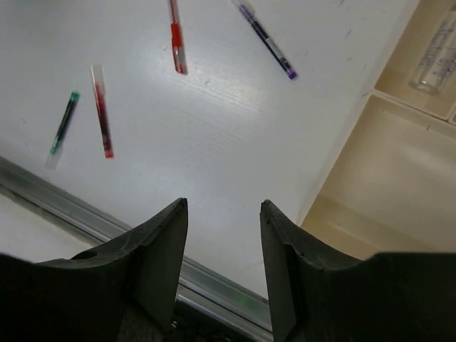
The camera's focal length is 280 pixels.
Prompt: How far does the TCP still need to travel forward to reach the level of the green pen near (63, 125)?
Response: The green pen near (63, 125) is 10.3 inches ahead.

Prompt: gripper axis vs the purple-tipped dark pen near (267, 39): inside 1 inch?
Response: No

Prompt: Along the approach vector, what's the offset from the TCP to the purple-tipped dark pen near (267, 39)?
Response: Approx. 10.6 inches.

Prompt: Is the green pen near (63, 125) rightward of where the gripper currently is?
Response: No

